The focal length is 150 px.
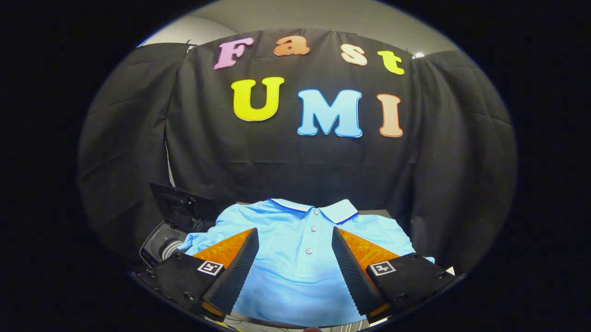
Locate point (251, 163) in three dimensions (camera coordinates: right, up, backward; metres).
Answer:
(-0.293, 0.060, -0.887)

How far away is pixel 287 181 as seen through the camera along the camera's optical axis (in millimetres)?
911

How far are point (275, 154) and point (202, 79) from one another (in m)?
0.827

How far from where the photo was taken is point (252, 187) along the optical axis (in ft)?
3.068

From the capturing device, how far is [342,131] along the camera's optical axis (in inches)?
30.62

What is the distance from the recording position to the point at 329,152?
2.707 ft

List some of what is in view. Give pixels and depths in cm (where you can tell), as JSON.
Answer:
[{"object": "open washing machine", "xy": [168, 237]}, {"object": "light blue polo shirt", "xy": [295, 272], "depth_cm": 15.8}]

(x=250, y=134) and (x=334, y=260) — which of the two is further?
(x=250, y=134)

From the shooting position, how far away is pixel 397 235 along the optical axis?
0.205m

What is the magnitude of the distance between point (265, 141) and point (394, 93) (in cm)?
85.2

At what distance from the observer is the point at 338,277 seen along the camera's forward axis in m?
0.148

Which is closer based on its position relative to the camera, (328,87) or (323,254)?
(323,254)

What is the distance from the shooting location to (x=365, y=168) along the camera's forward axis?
0.813m

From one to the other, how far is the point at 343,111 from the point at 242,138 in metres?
0.611

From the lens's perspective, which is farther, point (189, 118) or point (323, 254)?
point (189, 118)

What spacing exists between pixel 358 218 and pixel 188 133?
104.8 centimetres

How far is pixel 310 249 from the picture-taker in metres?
0.197

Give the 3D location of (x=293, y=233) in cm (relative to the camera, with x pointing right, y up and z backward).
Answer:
(-1.0, -11.4, -22.5)
